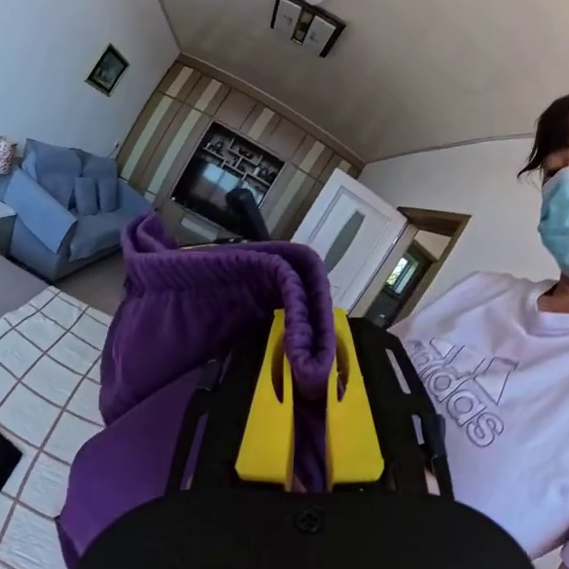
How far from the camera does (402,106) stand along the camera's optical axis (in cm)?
240.6

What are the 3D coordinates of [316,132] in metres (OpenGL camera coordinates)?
(0.514, 2.567, -4.230)

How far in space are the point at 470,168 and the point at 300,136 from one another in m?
3.03

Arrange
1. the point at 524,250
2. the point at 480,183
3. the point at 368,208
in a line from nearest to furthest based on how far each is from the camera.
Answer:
the point at 524,250 → the point at 480,183 → the point at 368,208

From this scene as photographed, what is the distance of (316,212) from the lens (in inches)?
112.13

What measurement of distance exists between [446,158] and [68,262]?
372.5 cm

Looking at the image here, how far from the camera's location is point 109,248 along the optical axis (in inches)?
105.78

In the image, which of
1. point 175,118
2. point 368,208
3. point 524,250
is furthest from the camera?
point 175,118

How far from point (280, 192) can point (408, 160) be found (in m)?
2.19

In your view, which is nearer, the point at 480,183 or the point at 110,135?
the point at 480,183

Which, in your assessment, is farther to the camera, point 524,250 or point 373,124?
point 373,124

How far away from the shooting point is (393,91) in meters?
2.25

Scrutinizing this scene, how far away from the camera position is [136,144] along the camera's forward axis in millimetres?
3735

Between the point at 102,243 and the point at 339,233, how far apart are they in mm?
2491

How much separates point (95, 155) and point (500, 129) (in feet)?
15.05

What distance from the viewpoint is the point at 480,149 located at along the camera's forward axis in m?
1.98

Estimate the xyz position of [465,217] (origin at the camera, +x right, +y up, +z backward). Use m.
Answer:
(1.415, 0.559, -1.846)

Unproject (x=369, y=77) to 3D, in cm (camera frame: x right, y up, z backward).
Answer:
(81.3, 210.4, -223.5)

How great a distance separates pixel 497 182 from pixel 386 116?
1.69 m

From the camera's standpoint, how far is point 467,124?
197.0 centimetres

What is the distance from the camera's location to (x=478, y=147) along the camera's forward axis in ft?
6.63

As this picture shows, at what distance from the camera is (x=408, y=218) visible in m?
2.79

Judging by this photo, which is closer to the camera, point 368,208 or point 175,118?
point 368,208
